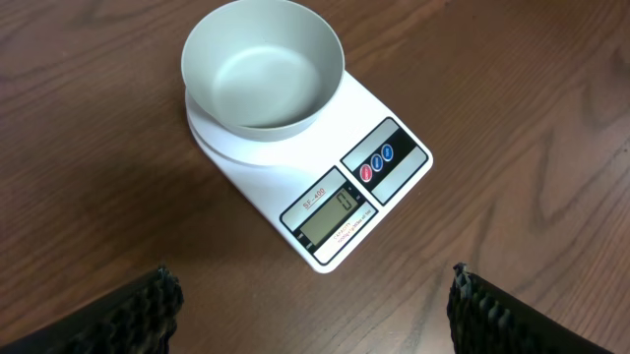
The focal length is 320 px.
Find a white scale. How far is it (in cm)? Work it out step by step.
Location: (325, 180)
Opposite edges: (245, 196), (358, 83)
Span in the image = √((358 - 245)² + (196 - 83)²) = 160 px
Physical span ≈ 15.1 cm
Depth = focal length · physical span / span in the image = 320 · 15.1 / 160 = 30.2 cm
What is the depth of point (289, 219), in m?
0.26
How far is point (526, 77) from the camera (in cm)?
35.6
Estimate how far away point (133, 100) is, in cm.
30.8
